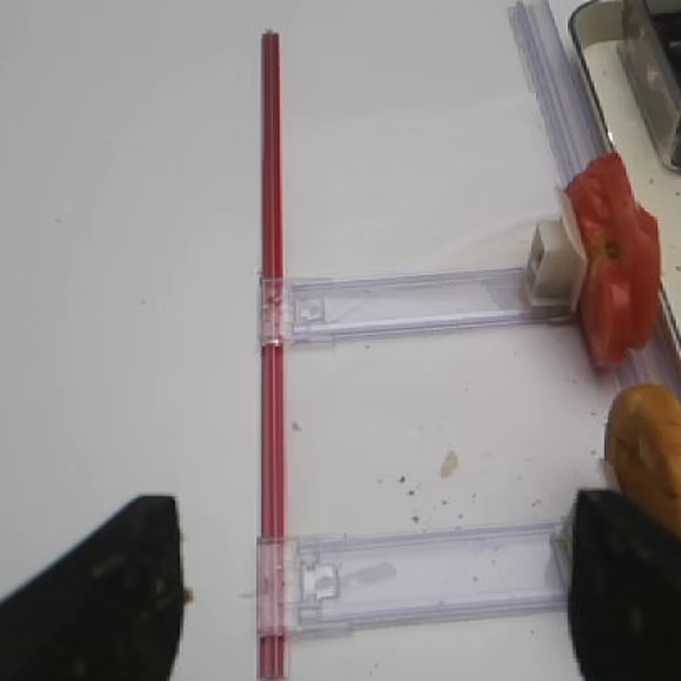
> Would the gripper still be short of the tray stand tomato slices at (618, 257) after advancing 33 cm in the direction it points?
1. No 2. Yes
1
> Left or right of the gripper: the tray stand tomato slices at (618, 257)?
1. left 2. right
2
